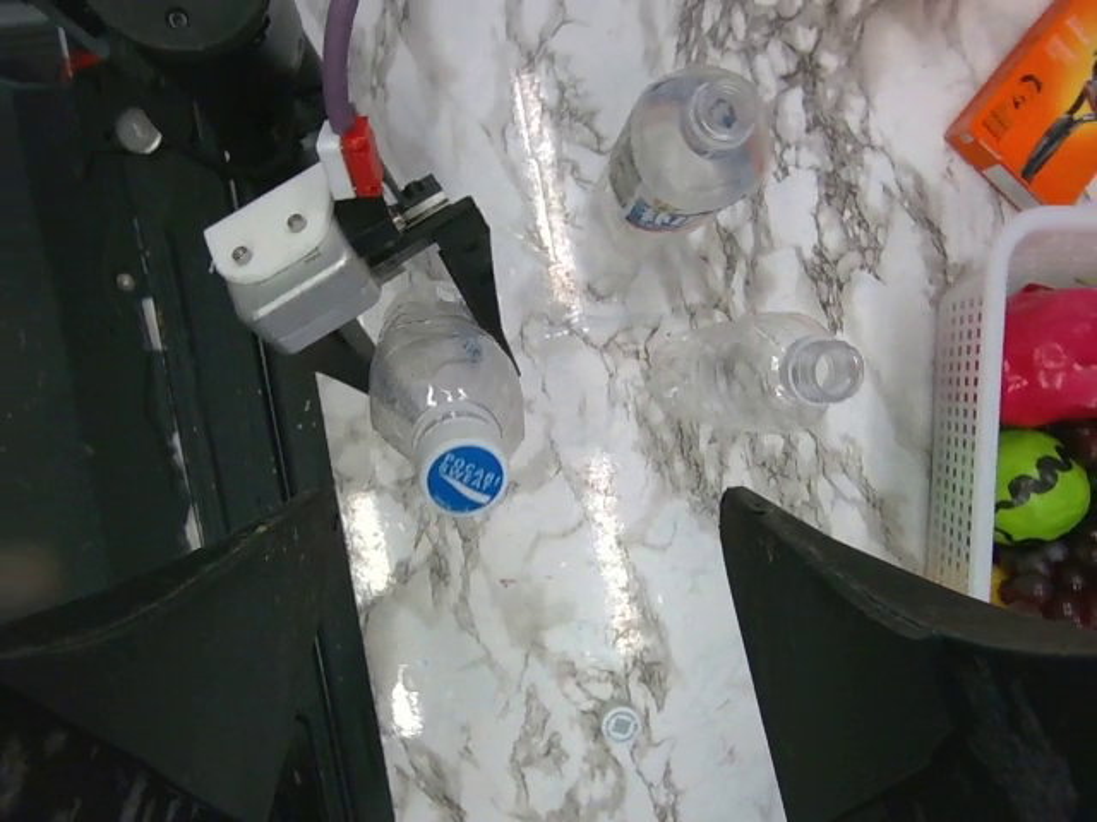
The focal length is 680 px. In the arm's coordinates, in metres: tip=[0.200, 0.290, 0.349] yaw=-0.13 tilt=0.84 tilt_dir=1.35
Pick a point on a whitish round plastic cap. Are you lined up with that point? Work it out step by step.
Whitish round plastic cap: at (458, 458)
Where the gripper would land if lowered vertically: (514, 468)
Error right in the image ≈ -0.018 m
Error up in the image ≈ 0.005 m
Image right, in the arm's axes = (cos(yaw), sin(yaw)) = (cos(-0.13), sin(-0.13)) = (0.992, -0.130)
Image up, in the arm's axes = (-sin(yaw), cos(yaw)) = (0.130, 0.992)
Move = error right * image right + error up * image up = -0.018 * (0.992, -0.130) + 0.005 * (0.130, 0.992) = (-0.017, 0.007) m
Goal = tip + move = (0.200, 0.290) + (-0.017, 0.007) = (0.183, 0.297) m
Distance to move = sqrt((-0.017)^2 + 0.007^2) = 0.018 m
Lined up (within 0.02 m)? 0.018 < 0.02, so yes
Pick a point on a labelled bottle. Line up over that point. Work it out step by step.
Labelled bottle: at (691, 149)
Where the gripper would land if lowered vertically: (514, 468)
Error right in the image ≈ 0.088 m
Error up in the image ≈ 0.137 m
Image right, in the arm's axes = (cos(yaw), sin(yaw)) = (cos(-0.13), sin(-0.13)) = (0.992, -0.130)
Image up, in the arm's axes = (-sin(yaw), cos(yaw)) = (0.130, 0.992)
Move = error right * image right + error up * image up = 0.088 * (0.992, -0.130) + 0.137 * (0.130, 0.992) = (0.105, 0.124) m
Goal = tip + move = (0.200, 0.290) + (0.105, 0.124) = (0.305, 0.414) m
Distance to move = sqrt(0.105^2 + 0.124^2) = 0.162 m
Lined up before the move (within 0.02 m)? 0.162 >= 0.02, so no
